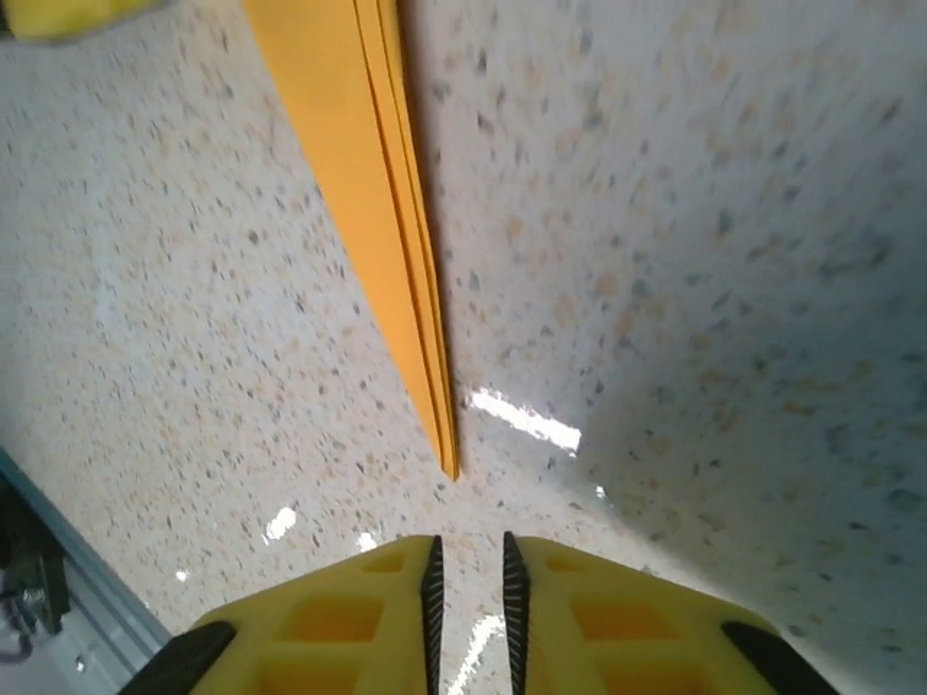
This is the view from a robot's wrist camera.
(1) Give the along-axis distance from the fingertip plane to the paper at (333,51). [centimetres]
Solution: 6.3
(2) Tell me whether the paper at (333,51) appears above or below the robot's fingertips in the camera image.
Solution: above
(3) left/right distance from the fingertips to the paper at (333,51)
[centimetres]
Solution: left: 2.9
